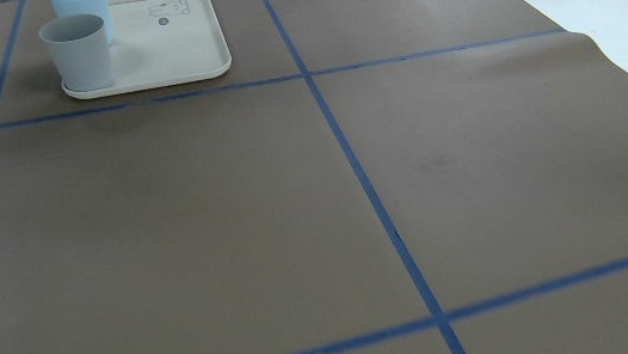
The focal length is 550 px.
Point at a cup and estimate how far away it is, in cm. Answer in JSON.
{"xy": [75, 37], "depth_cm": 71.1}
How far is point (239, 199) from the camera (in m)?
0.56
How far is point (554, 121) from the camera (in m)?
0.65
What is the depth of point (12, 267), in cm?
49.9
